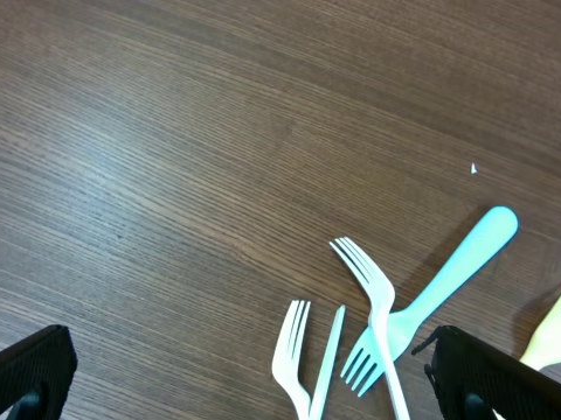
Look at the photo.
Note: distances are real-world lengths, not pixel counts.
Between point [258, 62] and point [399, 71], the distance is 10.3 centimetres.
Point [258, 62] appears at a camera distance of 26.8 centimetres.
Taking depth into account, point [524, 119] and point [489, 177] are 5.7 centimetres apart.
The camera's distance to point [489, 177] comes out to 27.4 centimetres.
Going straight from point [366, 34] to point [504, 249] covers 18.1 centimetres.
